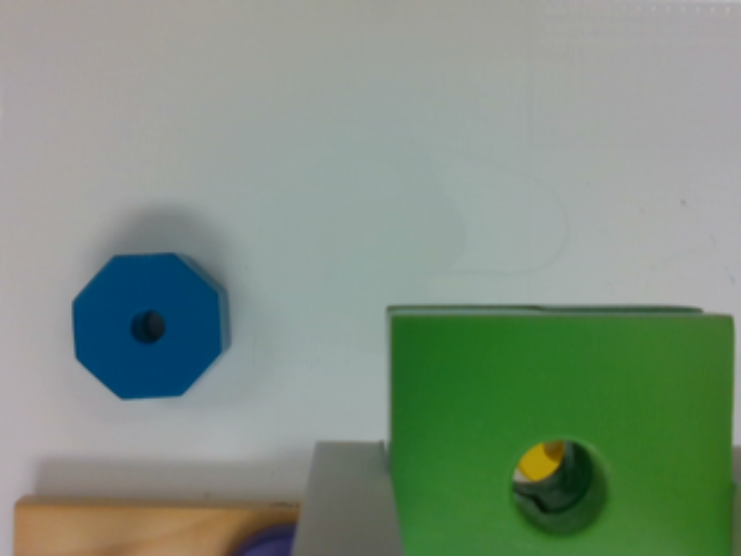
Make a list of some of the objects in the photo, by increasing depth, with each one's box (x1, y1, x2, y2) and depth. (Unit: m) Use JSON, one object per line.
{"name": "wooden board", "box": [14, 496, 299, 556], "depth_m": 0.356}
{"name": "blue octagonal block", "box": [72, 253, 229, 398], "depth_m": 0.365}

